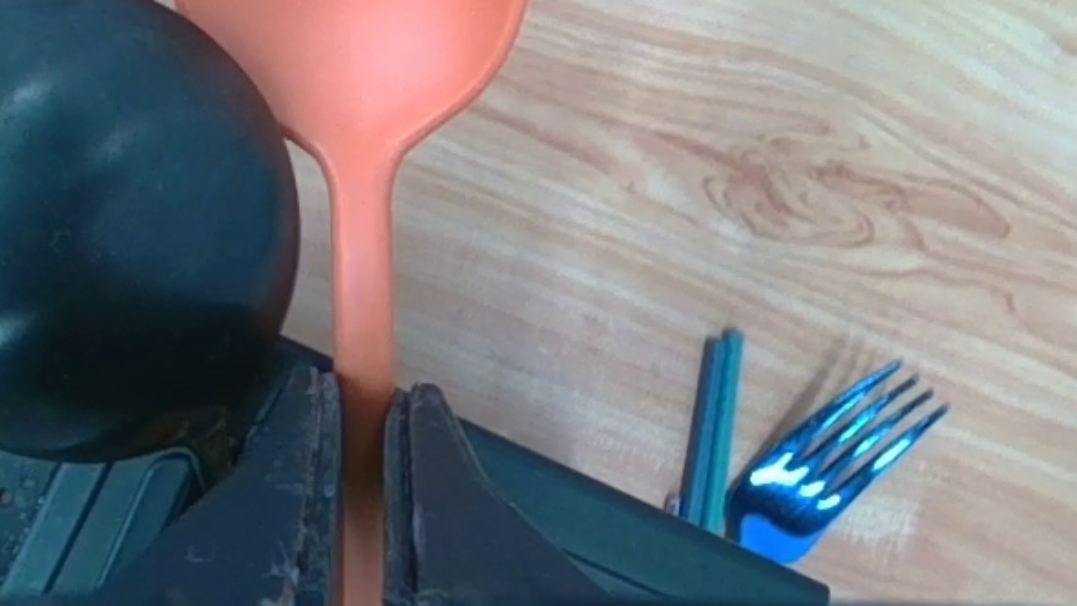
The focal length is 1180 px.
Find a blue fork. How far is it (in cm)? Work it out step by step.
Pixel: (815, 471)
Edges: (795, 427), (861, 493)
Size in pixels = √((861 - 795)² + (493 - 427)²) = 93 px
True size ≈ 2.4 cm
Distance from the camera = focal length × true size / size in pixels = 1180 × 2.4 / 93 = 30.5 cm
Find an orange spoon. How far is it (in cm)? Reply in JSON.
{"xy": [393, 24], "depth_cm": 13.6}
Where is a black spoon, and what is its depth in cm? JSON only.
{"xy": [68, 201], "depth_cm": 11.4}
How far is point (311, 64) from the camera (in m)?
0.136
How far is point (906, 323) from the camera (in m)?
0.303
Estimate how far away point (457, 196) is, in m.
0.294
